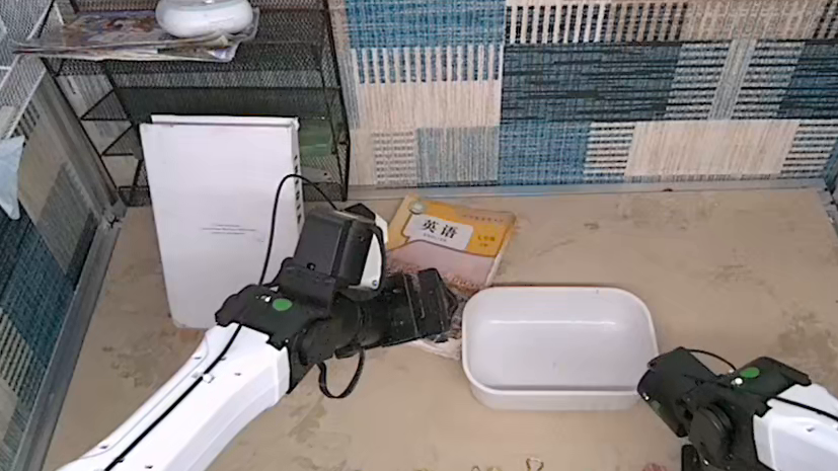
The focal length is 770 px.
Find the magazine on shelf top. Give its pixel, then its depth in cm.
(137, 34), 92.0 cm
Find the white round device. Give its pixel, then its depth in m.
(199, 12), 0.876 m
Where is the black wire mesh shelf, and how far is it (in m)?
(286, 69), 1.100 m
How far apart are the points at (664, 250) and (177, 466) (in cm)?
85.3
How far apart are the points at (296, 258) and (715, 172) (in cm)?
84.3
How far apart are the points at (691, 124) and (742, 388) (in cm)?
65.9
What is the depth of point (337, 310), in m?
0.68
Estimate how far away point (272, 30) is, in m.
1.04
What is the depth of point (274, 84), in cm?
110.6
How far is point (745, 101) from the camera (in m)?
1.16
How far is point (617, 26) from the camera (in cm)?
105.4
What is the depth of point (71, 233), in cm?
117.2
